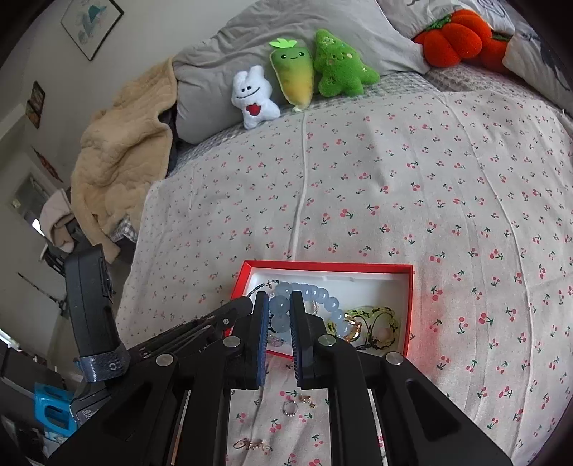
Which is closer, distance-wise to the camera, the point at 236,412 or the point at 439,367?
the point at 439,367

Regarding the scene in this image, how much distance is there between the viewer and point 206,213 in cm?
45.5

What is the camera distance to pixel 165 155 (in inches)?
29.79

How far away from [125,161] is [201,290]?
0.85 meters

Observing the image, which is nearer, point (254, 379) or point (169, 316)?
point (254, 379)

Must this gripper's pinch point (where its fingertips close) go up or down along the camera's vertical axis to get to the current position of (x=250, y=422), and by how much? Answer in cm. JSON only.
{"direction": "down", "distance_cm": 16.8}

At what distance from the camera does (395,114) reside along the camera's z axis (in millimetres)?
302

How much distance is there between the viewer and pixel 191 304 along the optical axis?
32.7 cm

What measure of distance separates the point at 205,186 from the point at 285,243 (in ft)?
0.96

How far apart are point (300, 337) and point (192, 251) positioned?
14.83 inches

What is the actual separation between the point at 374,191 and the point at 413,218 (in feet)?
0.23

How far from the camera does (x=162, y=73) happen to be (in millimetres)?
701

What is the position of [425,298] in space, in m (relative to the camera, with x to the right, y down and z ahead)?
(0.151, 0.058, 0.188)

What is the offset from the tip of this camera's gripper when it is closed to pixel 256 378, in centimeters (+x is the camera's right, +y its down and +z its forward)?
(-0.9, 0.9, -6.6)

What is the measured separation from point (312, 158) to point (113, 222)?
3.257 feet

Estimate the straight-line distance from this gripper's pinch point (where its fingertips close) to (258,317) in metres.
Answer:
0.04

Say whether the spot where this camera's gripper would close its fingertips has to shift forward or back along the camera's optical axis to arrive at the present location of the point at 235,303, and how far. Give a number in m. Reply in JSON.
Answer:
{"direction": "forward", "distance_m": 0.061}

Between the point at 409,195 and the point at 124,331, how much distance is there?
0.66 metres

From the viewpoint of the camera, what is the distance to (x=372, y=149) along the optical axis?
11.94 inches

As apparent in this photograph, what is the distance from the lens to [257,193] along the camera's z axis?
1.330ft

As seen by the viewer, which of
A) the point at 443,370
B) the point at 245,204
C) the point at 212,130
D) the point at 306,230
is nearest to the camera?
the point at 443,370

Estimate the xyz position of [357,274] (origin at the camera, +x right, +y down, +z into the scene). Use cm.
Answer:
(7.4, 3.0, 19.8)

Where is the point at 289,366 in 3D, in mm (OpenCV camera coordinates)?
(11, 135, 213)

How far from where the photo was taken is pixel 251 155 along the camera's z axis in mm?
439

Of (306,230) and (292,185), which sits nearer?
(306,230)

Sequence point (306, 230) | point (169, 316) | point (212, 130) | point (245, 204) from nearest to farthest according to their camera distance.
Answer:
point (306, 230) < point (169, 316) < point (245, 204) < point (212, 130)

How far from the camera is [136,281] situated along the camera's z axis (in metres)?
0.54
